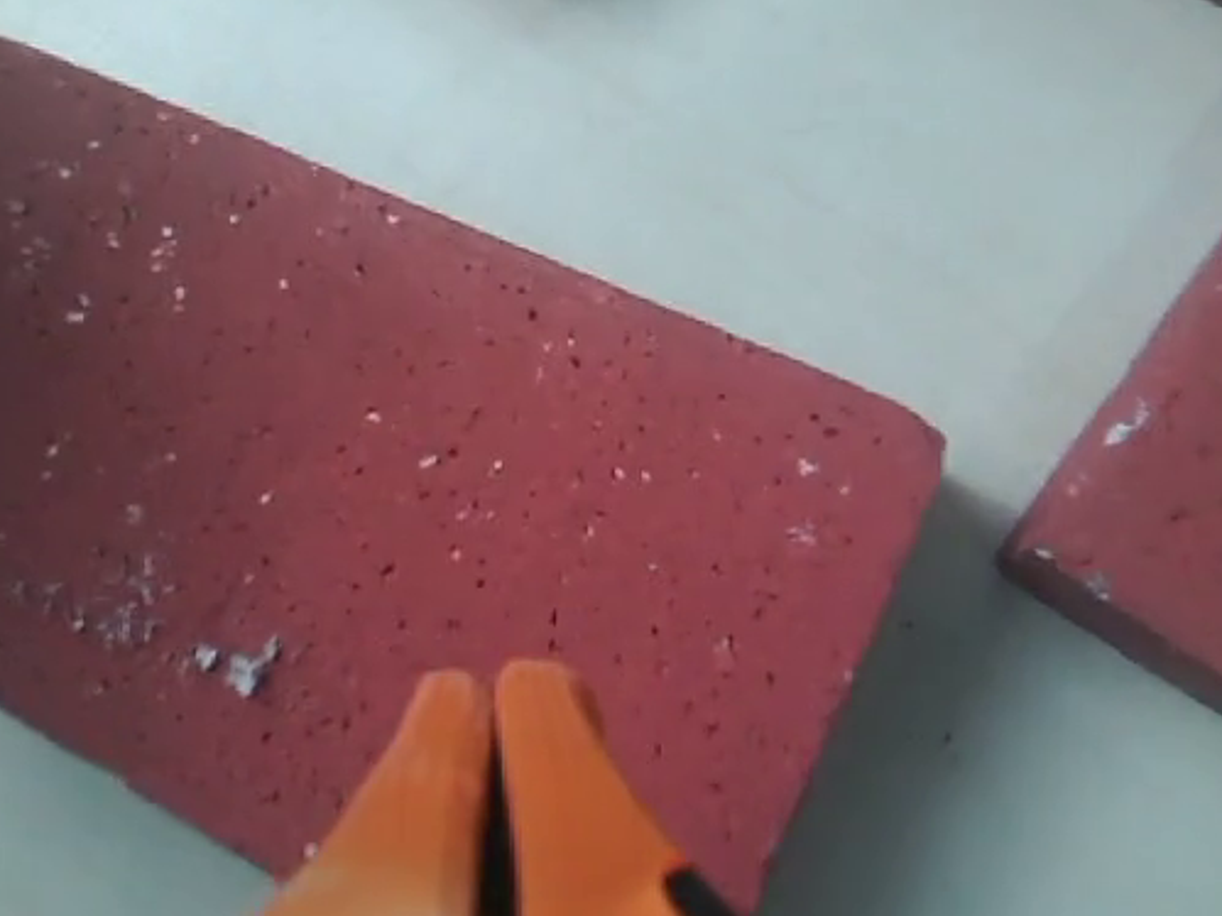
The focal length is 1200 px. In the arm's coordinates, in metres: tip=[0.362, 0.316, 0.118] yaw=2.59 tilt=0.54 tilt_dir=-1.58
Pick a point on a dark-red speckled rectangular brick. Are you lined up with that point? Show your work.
Dark-red speckled rectangular brick: pixel (113, 397)
Where the gripper would land: (642, 680)
Error right in the image: about -0.102 m
Error up in the image: about 0.049 m
Image right, in the arm's axes = (cos(yaw), sin(yaw)) = (cos(2.59), sin(2.59)) = (-0.852, 0.524)
Image up, in the arm's axes = (-sin(yaw), cos(yaw)) = (-0.524, -0.852)
Move = error right * image right + error up * image up = -0.102 * (-0.852, 0.524) + 0.049 * (-0.524, -0.852) = (0.061, -0.095) m
Goal = tip + move = (0.362, 0.316) + (0.061, -0.095) = (0.423, 0.221) m
Length of the move = sqrt(0.061^2 + (-0.095)^2) = 0.113 m
Lined up (within 0.02 m)? 0.113 >= 0.02, so no
